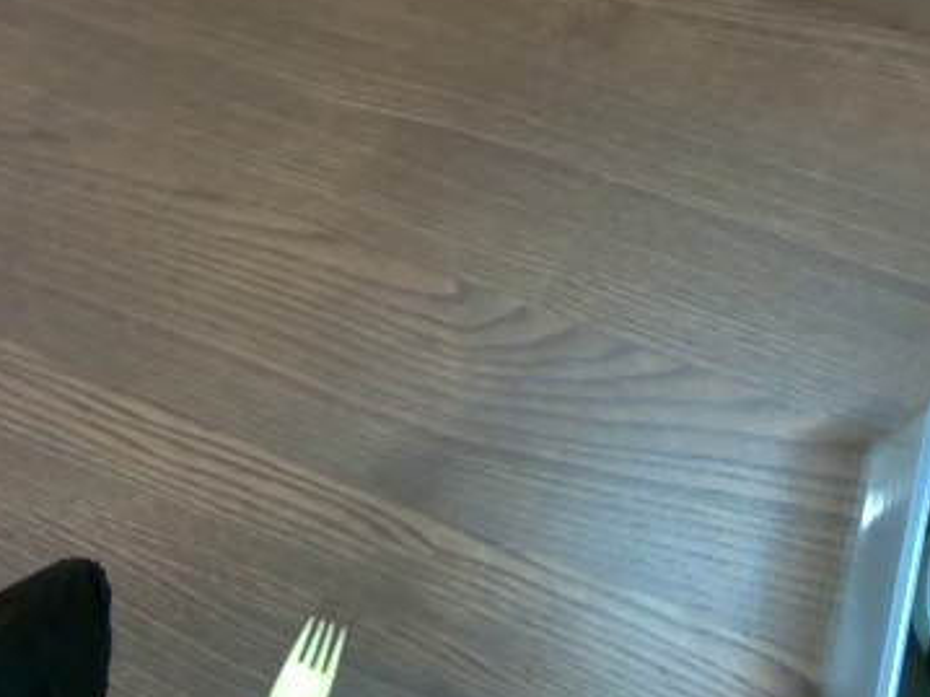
Query: If the gripper was sweeping rightward in the camera view to line up with the fork at 304,682 and stopped now, which describes its error, overshot or stopped short?
Result: Overshot.
Query: To blur out the fork at 304,682 for privacy, which half of the image can stay sharp, right or left?
Result: Right.
